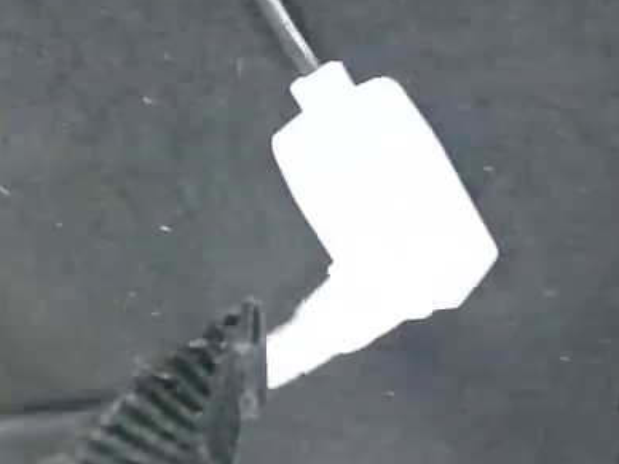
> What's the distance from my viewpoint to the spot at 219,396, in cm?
11
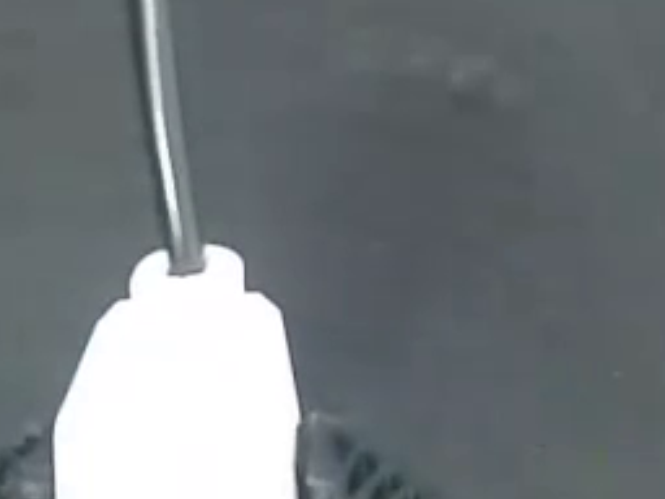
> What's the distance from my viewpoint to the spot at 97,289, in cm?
19
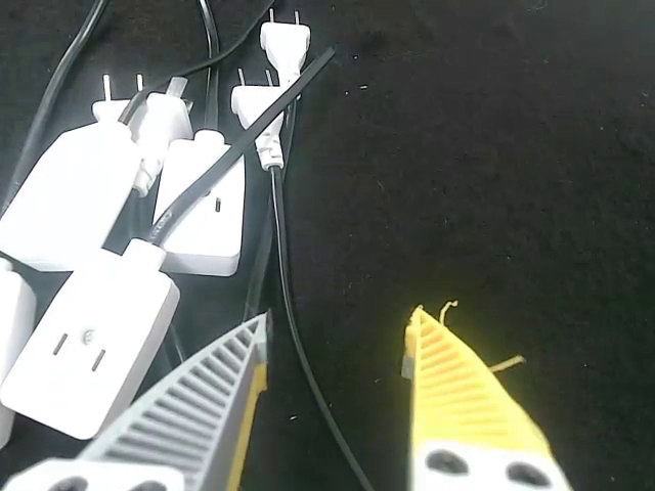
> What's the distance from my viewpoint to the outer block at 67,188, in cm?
16
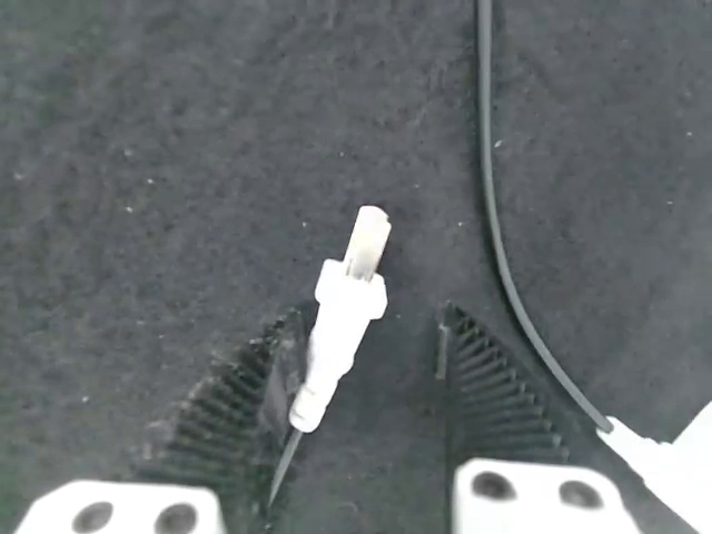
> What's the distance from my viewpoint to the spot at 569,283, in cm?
14
